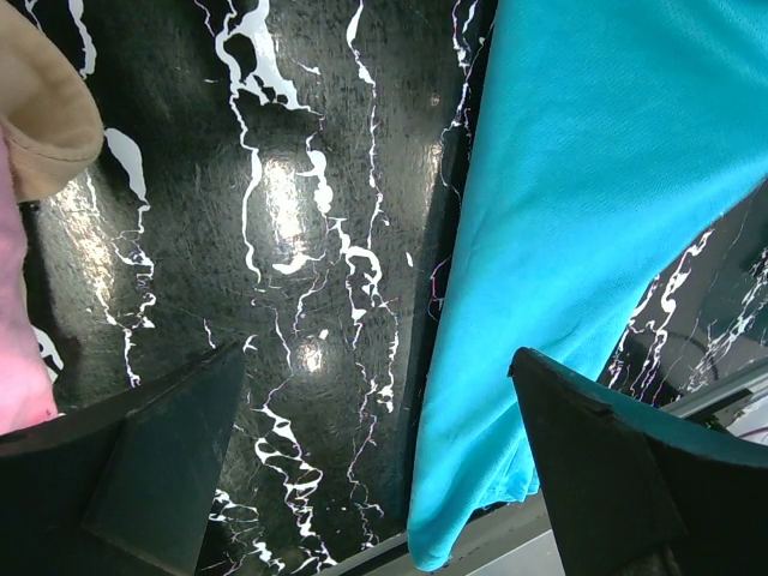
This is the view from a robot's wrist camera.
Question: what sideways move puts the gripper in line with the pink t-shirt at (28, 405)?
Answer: left by 12.4 cm

